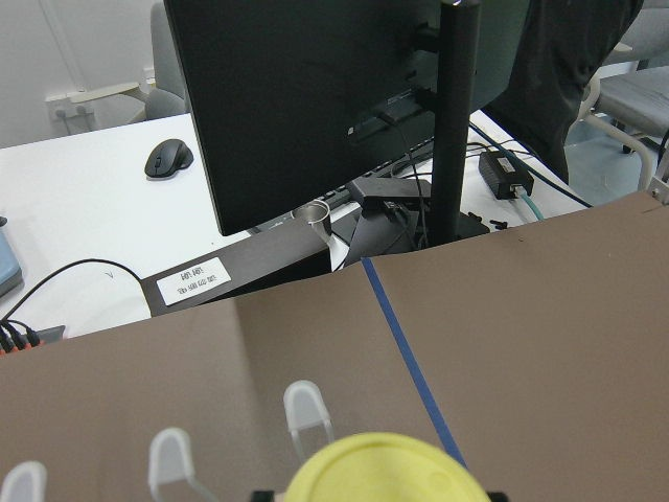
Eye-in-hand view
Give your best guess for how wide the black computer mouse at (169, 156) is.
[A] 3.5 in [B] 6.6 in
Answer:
[A] 3.5 in
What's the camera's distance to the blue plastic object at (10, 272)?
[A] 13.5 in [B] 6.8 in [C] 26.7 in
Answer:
[C] 26.7 in
